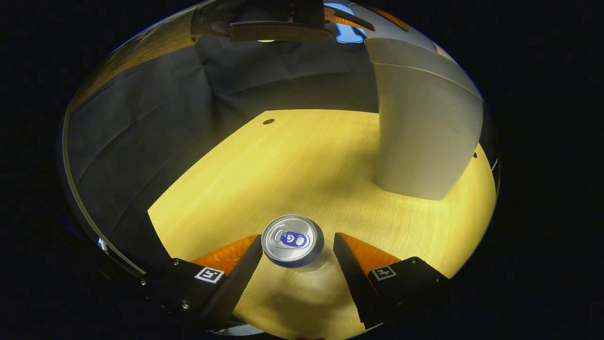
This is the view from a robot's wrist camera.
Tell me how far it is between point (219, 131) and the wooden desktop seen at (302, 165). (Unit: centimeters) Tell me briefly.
74.2 centimeters or so.
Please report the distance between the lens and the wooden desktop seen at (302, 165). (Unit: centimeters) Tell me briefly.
It's roughly 33.6 centimeters from the lens.
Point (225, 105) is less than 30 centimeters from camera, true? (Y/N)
N
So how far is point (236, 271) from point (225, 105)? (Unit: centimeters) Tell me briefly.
My estimate is 87.3 centimeters.
